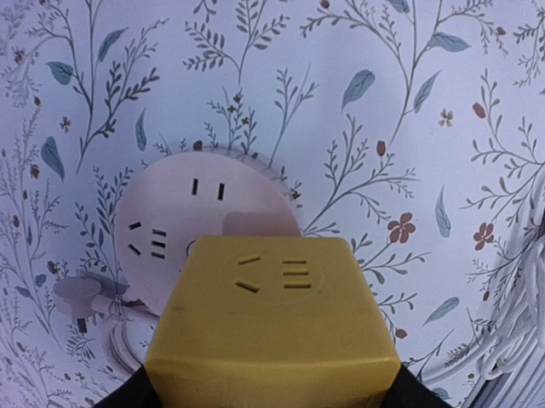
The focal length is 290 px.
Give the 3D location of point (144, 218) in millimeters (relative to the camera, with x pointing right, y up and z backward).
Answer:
(-61, -9, -132)

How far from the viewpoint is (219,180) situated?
0.12 meters

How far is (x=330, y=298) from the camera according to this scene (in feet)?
0.24

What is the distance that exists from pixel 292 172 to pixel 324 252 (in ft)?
0.22

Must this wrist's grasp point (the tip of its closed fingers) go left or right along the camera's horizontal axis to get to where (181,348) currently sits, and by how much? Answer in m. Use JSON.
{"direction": "left", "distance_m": 0.019}

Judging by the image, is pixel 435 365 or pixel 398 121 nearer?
pixel 398 121

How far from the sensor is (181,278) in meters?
0.08

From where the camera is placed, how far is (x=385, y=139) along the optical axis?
0.15m

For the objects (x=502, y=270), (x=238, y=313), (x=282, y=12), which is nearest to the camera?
(x=238, y=313)

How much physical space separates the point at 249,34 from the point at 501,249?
21.1 centimetres

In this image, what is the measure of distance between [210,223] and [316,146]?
68 millimetres

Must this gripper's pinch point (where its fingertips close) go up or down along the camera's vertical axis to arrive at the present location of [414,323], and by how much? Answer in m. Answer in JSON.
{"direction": "down", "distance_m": 0.032}

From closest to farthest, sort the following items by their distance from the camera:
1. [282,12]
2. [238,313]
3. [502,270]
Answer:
[238,313]
[282,12]
[502,270]

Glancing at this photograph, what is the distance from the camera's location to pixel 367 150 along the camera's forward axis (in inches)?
5.87

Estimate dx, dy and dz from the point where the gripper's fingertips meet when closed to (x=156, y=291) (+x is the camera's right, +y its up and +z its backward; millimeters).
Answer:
(-61, 4, -49)

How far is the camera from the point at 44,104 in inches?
6.18

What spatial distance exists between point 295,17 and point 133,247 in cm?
15.0

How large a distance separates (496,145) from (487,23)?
3.14 inches

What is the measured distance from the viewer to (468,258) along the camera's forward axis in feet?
0.52

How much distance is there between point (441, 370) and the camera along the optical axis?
0.18m

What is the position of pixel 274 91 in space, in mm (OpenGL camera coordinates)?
(2, 57, -146)

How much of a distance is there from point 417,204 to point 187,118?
0.14m

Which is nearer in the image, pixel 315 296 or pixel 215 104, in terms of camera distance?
pixel 315 296

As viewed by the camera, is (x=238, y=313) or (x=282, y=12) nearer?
(x=238, y=313)

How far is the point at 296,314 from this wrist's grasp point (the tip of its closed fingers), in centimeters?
3.6

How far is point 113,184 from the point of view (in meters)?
0.17

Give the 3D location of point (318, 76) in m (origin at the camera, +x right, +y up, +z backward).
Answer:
(0.026, 0.065, -0.143)
